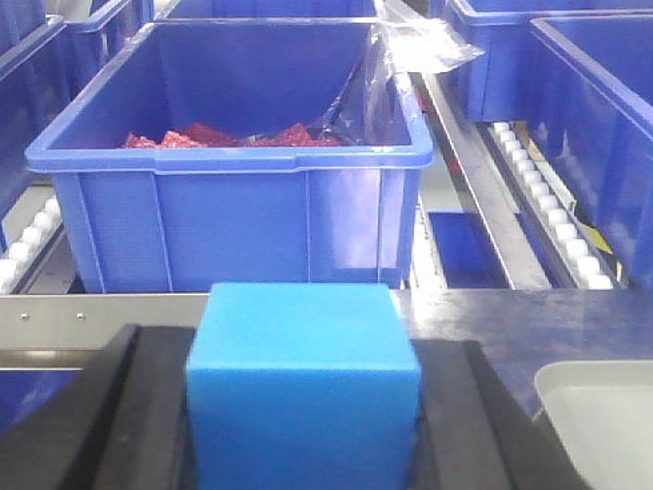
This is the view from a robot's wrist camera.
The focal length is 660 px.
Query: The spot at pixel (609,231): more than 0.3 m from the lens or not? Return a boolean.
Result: True
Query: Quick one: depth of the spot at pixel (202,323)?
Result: About 10.4 cm.
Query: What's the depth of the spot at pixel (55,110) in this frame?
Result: About 90.4 cm.
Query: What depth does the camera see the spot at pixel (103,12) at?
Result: About 98.1 cm.
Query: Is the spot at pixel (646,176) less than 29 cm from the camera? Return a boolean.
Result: False
